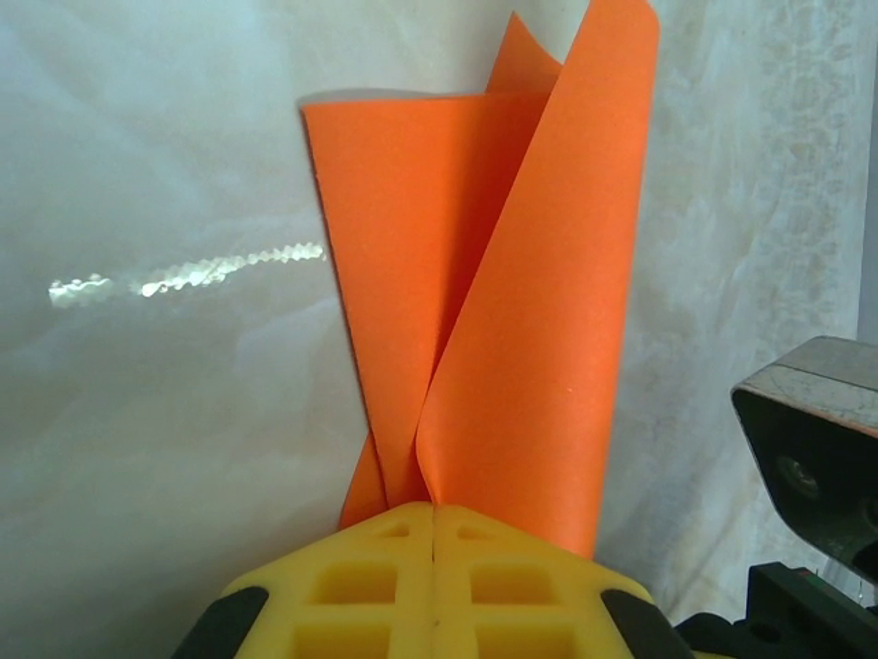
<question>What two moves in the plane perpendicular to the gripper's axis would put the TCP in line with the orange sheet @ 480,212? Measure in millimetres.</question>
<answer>right 8, then up 50</answer>
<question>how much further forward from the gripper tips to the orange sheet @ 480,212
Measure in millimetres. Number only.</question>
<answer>24</answer>
